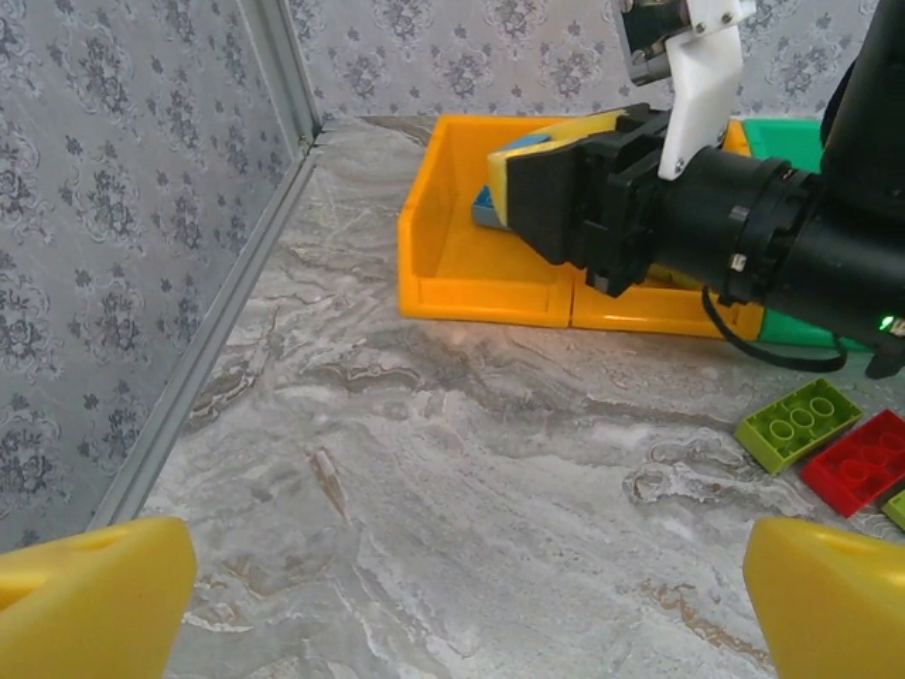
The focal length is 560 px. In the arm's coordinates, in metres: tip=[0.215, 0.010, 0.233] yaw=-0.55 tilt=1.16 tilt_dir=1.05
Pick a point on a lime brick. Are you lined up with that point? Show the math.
Lime brick: pixel (795, 422)
Going straight down, the gripper lands: below the picture
Error right in the picture: about 0.185 m
Error up in the picture: about 0.146 m
Picture right, in the arm's axes = (cos(yaw), sin(yaw)) = (cos(-0.55), sin(-0.55)) = (0.853, -0.523)
Picture up, in the arm's axes = (-sin(yaw), cos(yaw)) = (0.523, 0.853)
Move = error right * picture right + error up * picture up = 0.185 * (0.853, -0.523) + 0.146 * (0.523, 0.853) = (0.234, 0.028) m
New position = tip + move = (0.215, 0.010) + (0.234, 0.028) = (0.449, 0.038) m
Length of the move = sqrt(0.234^2 + 0.028^2) = 0.236 m
Lined up (within 0.02 m)? 0.236 >= 0.02, so no
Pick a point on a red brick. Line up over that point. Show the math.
Red brick: pixel (861, 460)
Going straight down, the gripper lands: below the picture
Error right in the picture: about 0.206 m
Error up in the picture: about 0.116 m
Picture right, in the arm's axes = (cos(yaw), sin(yaw)) = (cos(-0.55), sin(-0.55)) = (0.853, -0.523)
Picture up, in the arm's axes = (-sin(yaw), cos(yaw)) = (0.523, 0.853)
Move = error right * picture right + error up * picture up = 0.206 * (0.853, -0.523) + 0.116 * (0.523, 0.853) = (0.236, -0.009) m
New position = tip + move = (0.215, 0.010) + (0.236, -0.009) = (0.451, 0.001) m
Length of the move = sqrt(0.236^2 + (-0.009)^2) = 0.236 m
Lined up to begin with (within 0.02 m)? 0.236 >= 0.02, so no
